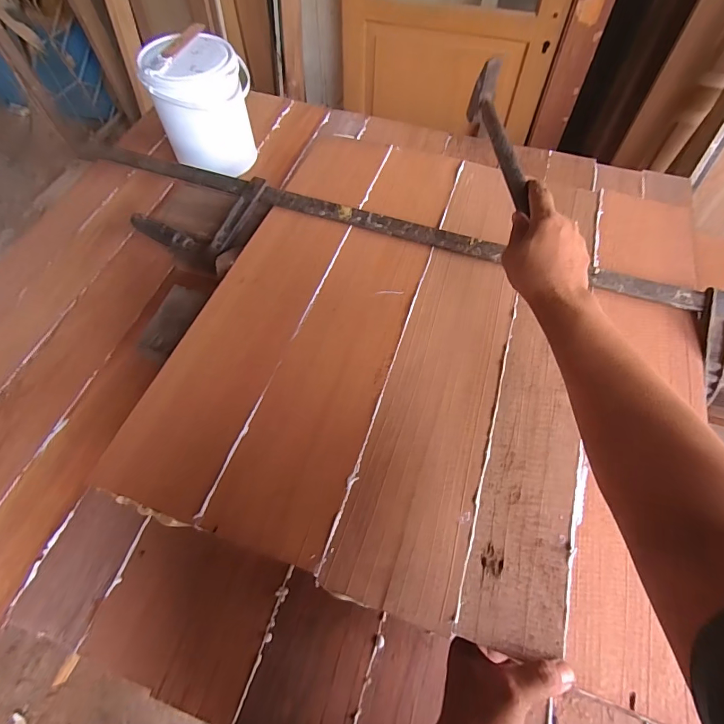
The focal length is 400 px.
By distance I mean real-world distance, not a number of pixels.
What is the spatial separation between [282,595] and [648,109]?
1826 millimetres

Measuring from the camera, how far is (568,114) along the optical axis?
163.9 centimetres

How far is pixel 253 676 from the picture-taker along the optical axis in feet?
1.507

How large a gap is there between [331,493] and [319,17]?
2.306m

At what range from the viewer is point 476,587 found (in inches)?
15.22

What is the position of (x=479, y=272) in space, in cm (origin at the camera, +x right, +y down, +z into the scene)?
(17.0, -13.0, 58.1)

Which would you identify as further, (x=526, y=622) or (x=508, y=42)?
(x=508, y=42)

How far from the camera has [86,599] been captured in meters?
0.496

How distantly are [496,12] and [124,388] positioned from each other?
1.856m

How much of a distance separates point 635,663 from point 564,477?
166 millimetres

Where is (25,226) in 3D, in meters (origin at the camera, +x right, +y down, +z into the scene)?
(-0.683, -0.275, 0.813)

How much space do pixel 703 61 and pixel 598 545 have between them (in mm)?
1653

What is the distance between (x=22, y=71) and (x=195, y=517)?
1.591 meters

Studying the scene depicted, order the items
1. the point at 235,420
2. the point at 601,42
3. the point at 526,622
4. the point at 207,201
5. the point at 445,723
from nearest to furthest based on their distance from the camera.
the point at 445,723
the point at 526,622
the point at 235,420
the point at 207,201
the point at 601,42

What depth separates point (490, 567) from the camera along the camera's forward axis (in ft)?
1.296

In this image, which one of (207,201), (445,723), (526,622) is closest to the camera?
(445,723)

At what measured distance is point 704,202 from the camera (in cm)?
153.4

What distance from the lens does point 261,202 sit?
2.175 ft

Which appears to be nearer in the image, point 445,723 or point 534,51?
point 445,723

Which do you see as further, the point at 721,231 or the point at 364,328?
the point at 721,231

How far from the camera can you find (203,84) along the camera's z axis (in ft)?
2.392

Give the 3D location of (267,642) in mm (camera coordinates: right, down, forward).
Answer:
(-112, 332, 474)

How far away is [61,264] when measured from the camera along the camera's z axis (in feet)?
2.569
